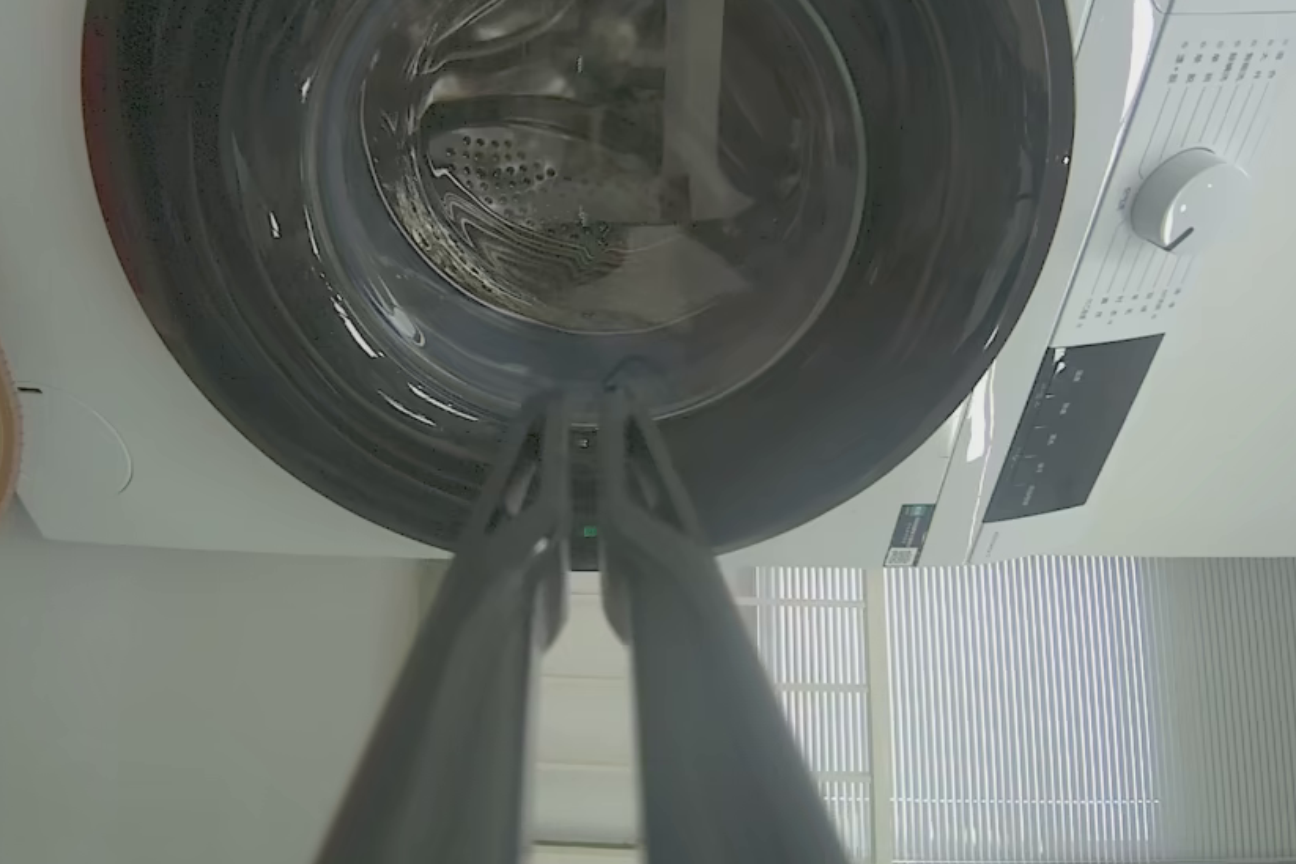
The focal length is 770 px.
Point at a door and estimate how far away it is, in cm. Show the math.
Location: (166, 131)
Endpoints: (96, 182), (1062, 182)
Span in the image = 1062 - 96 = 966 px
Physical span ≈ 48.5 cm
Depth = focal length × physical span / span in the image = 770 × 48.5 / 966 = 38.7 cm
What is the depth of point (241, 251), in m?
0.414
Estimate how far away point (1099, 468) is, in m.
0.551
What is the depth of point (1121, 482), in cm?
58.0
